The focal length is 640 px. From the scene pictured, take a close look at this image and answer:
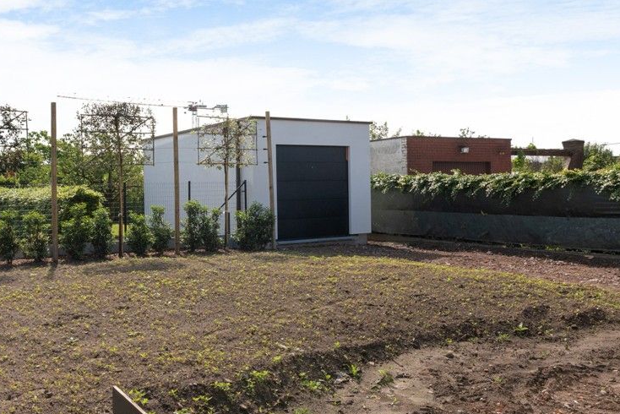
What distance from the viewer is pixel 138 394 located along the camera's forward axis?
415 centimetres

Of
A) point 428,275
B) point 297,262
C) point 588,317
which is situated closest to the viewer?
point 588,317

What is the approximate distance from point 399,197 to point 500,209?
9.65 ft

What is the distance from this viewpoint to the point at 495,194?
1515 cm

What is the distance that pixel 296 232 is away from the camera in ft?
50.3

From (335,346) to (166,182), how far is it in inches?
433

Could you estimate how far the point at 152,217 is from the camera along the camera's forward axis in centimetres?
1251

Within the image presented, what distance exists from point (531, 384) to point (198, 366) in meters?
2.60

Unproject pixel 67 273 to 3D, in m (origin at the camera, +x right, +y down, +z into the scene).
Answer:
(-3.68, 1.01, 9.24)

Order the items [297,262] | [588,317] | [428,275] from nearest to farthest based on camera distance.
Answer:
[588,317], [428,275], [297,262]

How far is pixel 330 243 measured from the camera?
50.5 feet

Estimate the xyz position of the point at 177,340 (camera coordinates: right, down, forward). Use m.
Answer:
(-1.17, 1.19, 5.48)

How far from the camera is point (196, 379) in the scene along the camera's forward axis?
4.49 meters

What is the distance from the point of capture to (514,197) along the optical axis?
14.8 metres

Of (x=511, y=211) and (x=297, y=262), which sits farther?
(x=511, y=211)

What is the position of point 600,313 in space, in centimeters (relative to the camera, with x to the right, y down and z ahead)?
(315, 120, 751)

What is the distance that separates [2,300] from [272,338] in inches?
141

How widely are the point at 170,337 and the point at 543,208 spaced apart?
10.7 m

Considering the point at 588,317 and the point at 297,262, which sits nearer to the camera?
the point at 588,317

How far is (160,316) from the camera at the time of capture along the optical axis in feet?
21.0

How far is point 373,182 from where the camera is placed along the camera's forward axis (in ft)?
59.2

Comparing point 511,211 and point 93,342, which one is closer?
point 93,342

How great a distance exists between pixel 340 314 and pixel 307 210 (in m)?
9.02
